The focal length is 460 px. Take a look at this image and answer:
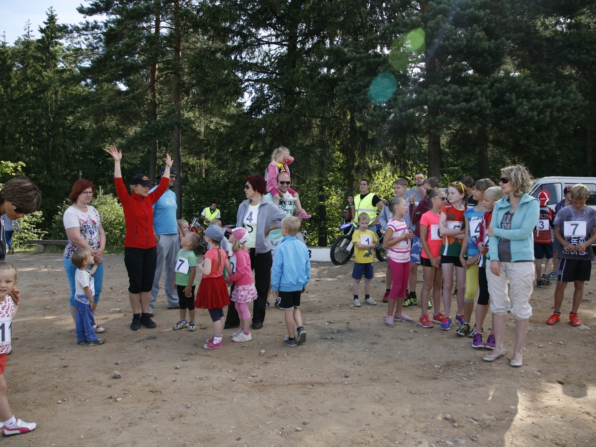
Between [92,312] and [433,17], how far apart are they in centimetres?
1204

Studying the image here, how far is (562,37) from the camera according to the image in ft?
46.1

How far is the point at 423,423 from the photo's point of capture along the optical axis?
339 cm

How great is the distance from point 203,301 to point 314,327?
1.61 metres

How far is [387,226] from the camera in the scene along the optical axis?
6.02 m

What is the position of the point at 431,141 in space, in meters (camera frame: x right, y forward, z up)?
(4.06, 14.15, 2.52)

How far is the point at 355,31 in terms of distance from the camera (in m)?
15.9

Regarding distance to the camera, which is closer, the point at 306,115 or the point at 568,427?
the point at 568,427

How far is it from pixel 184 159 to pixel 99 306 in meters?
15.0

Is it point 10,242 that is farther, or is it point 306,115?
point 306,115

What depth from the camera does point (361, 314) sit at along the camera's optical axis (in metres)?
6.55

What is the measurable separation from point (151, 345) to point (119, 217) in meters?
19.6

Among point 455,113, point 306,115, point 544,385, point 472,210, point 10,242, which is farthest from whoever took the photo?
point 306,115

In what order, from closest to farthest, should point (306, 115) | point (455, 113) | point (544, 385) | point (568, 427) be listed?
point (568, 427) < point (544, 385) < point (455, 113) < point (306, 115)

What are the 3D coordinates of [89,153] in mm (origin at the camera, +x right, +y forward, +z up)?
(-17074, 37384, 5684)

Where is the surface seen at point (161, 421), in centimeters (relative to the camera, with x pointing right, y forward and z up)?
(-102, 343, -148)

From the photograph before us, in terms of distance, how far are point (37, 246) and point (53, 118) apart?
19167 millimetres

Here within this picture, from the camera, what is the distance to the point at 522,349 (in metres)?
4.97

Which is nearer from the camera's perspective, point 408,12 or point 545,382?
point 545,382

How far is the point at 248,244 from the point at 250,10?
12.9 metres

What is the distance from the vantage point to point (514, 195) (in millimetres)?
4449

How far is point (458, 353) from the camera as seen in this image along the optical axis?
4855 mm

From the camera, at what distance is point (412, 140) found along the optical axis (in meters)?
14.3
